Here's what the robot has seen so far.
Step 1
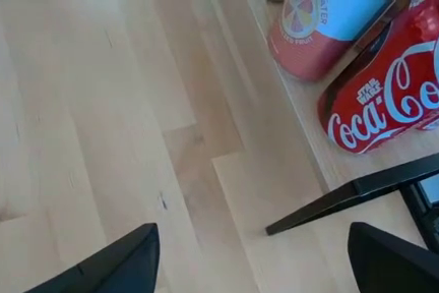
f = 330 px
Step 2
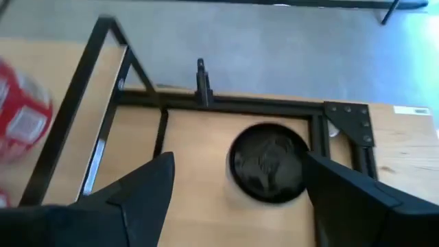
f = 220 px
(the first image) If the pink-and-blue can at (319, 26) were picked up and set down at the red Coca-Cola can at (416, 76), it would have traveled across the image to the right.
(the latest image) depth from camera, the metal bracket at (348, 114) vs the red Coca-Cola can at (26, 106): farther
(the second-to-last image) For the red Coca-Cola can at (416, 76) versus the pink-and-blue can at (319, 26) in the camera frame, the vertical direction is down.
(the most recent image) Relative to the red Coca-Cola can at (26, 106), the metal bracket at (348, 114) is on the right in the image.
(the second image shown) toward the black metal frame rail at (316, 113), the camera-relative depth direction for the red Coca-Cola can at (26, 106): farther
